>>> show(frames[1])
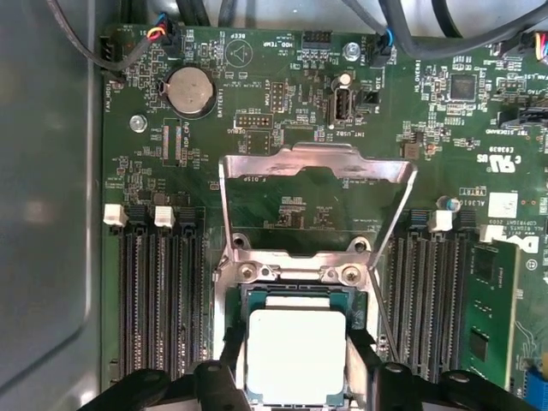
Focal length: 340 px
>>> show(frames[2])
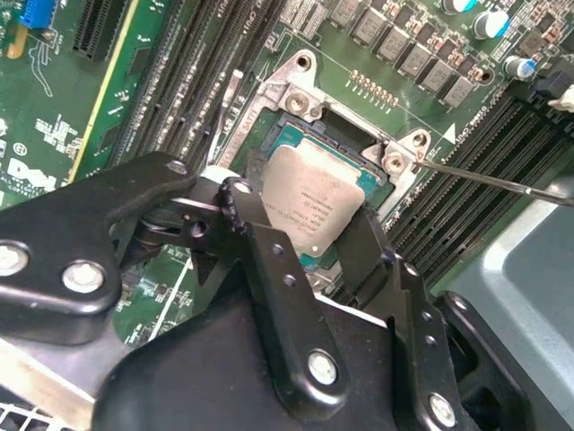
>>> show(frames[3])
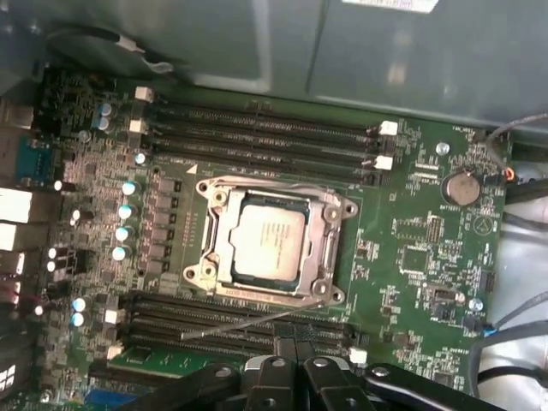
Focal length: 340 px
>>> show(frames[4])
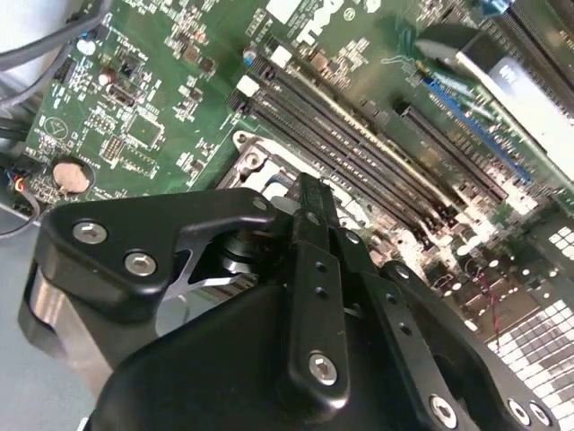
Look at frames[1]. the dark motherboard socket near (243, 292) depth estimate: 15.5 cm.
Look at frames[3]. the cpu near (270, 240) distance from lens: 21.1 cm.
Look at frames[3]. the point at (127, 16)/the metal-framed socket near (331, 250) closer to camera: The point at (127, 16).
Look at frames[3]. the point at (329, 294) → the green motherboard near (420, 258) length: 6.4 cm.
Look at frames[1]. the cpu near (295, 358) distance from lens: 14.7 cm.
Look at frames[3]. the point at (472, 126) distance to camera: 21.5 cm.
